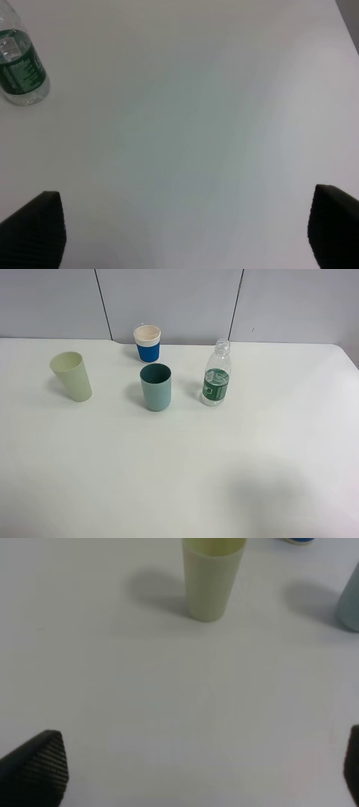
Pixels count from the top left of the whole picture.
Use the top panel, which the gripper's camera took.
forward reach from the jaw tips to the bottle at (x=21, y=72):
0.247 meters
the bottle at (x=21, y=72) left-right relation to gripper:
Left
